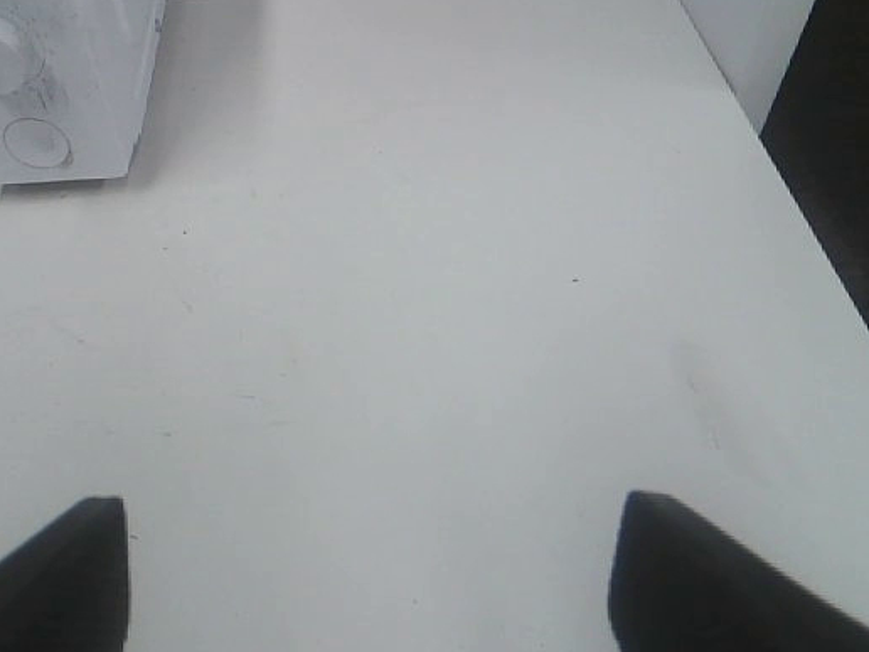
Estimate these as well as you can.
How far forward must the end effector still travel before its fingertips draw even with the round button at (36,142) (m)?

The round button at (36,142): 0.402 metres.

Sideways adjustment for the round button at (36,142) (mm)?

Something like 185 millimetres to the left.

